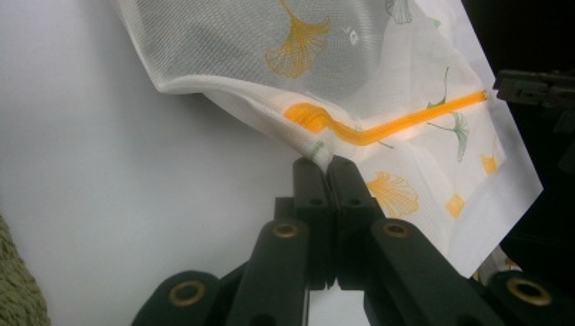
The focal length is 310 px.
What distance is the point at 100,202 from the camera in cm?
16.1

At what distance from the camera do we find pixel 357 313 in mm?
232

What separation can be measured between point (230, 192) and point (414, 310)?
6.21 inches

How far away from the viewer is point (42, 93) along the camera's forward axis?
0.157 metres

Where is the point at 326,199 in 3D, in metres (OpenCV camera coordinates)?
(0.011, 0.010, 0.087)

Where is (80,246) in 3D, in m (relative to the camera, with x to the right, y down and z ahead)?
(-0.103, 0.041, 0.154)

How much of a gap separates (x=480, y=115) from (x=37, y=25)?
402 mm

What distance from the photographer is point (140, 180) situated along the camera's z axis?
172 millimetres

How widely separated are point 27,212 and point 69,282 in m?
0.038

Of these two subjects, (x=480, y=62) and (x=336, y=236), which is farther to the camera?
(x=480, y=62)

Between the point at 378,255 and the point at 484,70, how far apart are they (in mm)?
448

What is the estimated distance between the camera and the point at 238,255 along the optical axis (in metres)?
0.193

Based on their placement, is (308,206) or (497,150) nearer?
(308,206)

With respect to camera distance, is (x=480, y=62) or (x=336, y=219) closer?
(x=336, y=219)

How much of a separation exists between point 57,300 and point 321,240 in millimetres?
140

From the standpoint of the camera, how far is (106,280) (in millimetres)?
157

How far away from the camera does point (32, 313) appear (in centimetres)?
13.2

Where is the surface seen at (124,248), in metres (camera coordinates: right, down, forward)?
(-0.085, 0.045, 0.163)

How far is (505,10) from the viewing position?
0.448 m

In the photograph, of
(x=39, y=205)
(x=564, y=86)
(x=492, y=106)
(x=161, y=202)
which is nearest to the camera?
(x=39, y=205)

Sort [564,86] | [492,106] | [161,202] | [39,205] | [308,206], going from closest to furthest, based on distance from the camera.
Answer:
[308,206], [39,205], [161,202], [564,86], [492,106]

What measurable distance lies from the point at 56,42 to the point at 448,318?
0.207 m

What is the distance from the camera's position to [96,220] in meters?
0.159
